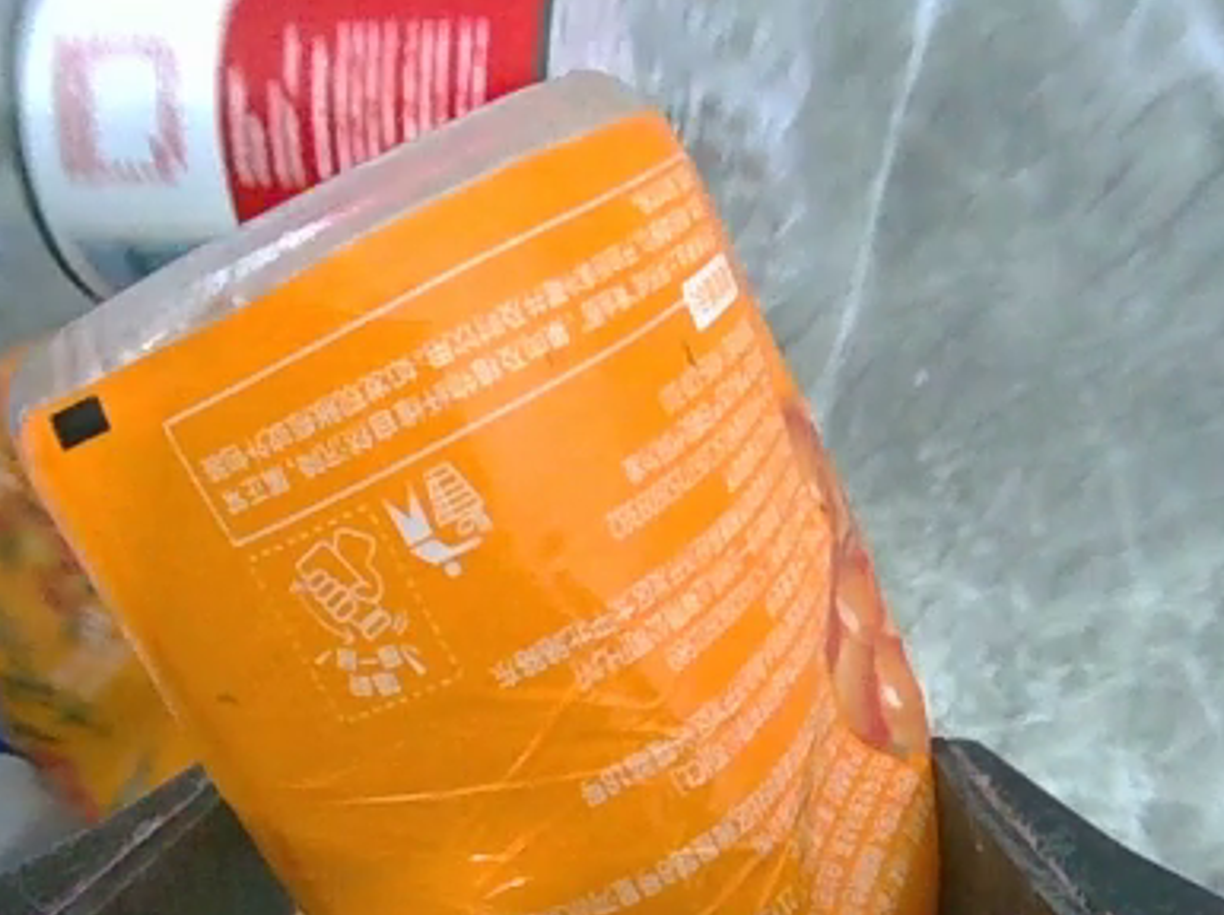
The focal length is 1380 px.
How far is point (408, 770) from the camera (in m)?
0.10
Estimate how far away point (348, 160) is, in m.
0.21
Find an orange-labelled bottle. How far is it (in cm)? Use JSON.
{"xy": [503, 602], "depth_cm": 10.0}
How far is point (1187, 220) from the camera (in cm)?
25.0
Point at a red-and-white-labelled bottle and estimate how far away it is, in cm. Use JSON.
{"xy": [284, 77], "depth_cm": 21.2}
